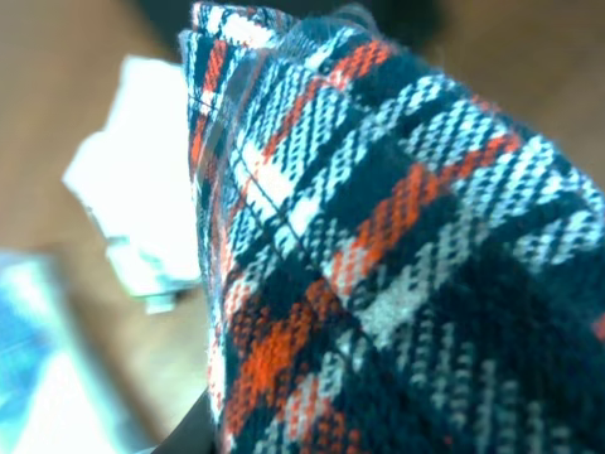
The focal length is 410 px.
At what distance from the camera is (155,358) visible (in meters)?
0.39

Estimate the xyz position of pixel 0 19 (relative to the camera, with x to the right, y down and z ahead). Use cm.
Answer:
(-33.8, -23.3, 45.8)

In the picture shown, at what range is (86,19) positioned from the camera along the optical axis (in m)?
0.48

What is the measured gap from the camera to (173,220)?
1.102 feet

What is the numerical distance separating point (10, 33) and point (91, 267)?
29.3 cm

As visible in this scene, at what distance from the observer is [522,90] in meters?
0.25

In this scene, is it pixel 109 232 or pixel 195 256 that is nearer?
pixel 195 256

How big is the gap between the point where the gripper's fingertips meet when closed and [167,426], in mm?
339

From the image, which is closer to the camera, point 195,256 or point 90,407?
point 195,256

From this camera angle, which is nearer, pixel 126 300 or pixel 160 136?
pixel 160 136

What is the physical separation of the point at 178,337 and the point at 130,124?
199 mm

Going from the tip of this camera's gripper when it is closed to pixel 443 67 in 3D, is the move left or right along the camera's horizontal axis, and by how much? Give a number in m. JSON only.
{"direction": "right", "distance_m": 0.094}

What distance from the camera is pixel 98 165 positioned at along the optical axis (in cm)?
39.5

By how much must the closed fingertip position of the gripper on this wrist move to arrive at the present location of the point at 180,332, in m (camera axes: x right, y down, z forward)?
(-0.111, 0.061, 0.277)

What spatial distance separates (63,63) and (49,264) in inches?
9.51

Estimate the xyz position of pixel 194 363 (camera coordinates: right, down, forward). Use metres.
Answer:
(-0.095, 0.121, 0.362)

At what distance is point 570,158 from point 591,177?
1.6 cm

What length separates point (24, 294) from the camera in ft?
1.38

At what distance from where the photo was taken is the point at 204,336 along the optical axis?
1.177ft

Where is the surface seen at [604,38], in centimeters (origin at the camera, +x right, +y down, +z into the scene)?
(17.3, -10.8, 22.9)

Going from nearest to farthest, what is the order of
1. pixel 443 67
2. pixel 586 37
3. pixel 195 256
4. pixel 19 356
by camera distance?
pixel 586 37 < pixel 443 67 < pixel 195 256 < pixel 19 356

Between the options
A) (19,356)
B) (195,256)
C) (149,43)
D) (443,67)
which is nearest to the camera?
(443,67)

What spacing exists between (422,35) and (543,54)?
0.08 metres

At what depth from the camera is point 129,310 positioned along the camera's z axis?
0.41m

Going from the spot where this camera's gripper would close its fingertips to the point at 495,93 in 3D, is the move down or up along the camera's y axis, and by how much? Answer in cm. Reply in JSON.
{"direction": "up", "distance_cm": 11.9}

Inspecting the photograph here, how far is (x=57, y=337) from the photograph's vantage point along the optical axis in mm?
411

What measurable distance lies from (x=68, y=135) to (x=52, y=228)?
0.11 meters
